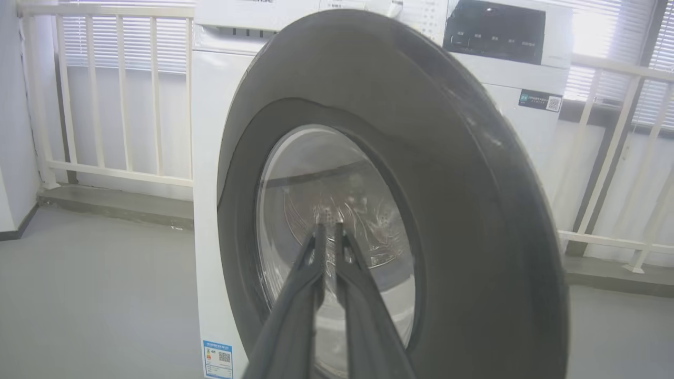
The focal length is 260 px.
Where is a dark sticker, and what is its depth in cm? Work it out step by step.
Position in the image: (539, 100)
Edges: (520, 97), (561, 104)
Span in the image = sqrt((561 - 520)^2 + (104 - 97)^2) = 42 px
Actual span: about 6.5 cm
Depth = focal length * actual span / span in the image = 260 * 6.5 / 42 = 40.2 cm
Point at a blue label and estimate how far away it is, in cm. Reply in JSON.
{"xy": [217, 359], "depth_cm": 57.2}
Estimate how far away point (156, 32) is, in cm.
119.4
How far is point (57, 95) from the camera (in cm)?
127.7
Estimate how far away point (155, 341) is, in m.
0.701
